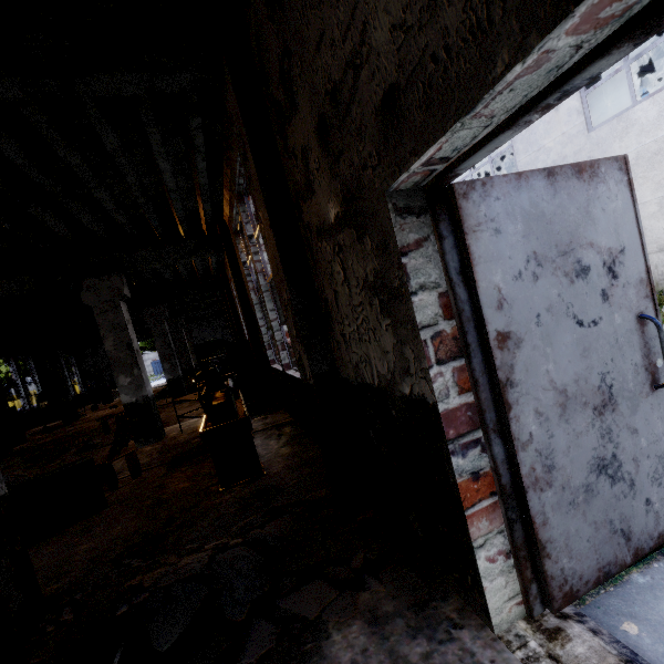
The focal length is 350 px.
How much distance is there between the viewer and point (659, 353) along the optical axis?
6.56ft

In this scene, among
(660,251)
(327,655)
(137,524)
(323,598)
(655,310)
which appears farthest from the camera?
(660,251)

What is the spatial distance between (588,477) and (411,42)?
212 cm

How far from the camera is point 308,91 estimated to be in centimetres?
212

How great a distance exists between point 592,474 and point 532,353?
2.44ft

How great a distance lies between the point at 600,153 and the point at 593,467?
11406 mm

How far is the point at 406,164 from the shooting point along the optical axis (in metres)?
1.41

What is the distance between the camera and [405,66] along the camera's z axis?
1.27 metres

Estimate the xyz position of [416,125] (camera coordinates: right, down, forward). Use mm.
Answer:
(306, -745, 1297)

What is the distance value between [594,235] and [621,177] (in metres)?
0.39

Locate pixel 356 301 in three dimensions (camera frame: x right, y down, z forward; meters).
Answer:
(0.16, -0.19, 2.26)

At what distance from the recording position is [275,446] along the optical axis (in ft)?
18.1

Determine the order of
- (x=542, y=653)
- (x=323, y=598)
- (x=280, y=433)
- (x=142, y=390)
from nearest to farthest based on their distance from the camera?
(x=542, y=653) → (x=323, y=598) → (x=280, y=433) → (x=142, y=390)

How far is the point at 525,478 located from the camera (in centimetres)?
170

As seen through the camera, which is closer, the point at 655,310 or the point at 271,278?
the point at 655,310

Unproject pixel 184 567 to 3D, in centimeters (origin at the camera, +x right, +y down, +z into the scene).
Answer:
(-109, 174, 259)

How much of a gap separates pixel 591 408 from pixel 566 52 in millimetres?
1647

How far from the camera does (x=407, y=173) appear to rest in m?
1.45

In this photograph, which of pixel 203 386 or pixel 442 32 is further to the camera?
pixel 203 386

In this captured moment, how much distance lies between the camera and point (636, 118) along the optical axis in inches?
347

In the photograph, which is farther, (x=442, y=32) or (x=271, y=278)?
(x=271, y=278)

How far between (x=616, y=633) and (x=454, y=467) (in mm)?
1125

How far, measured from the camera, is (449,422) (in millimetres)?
1669
